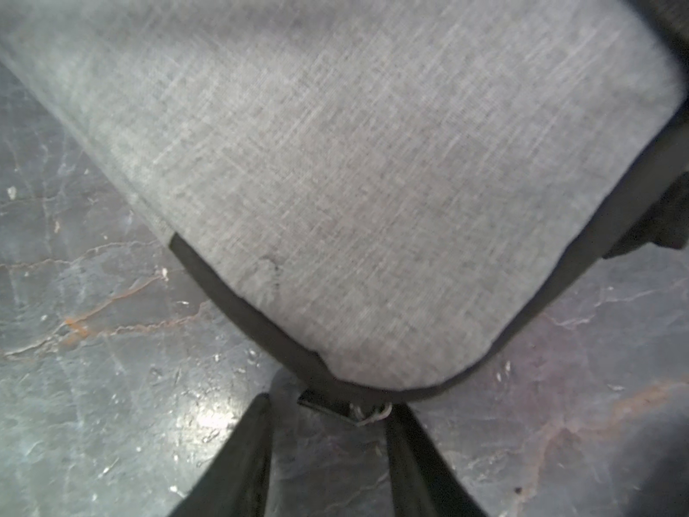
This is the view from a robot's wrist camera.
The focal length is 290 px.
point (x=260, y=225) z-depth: 7.5 centimeters
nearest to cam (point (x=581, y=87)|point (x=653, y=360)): Point (x=581, y=87)
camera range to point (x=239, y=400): 10.1 centimeters
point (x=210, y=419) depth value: 10.1 centimeters
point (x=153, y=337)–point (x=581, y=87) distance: 15.0 centimeters
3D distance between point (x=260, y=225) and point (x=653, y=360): 13.5 centimeters
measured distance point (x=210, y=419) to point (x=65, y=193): 9.8 centimeters
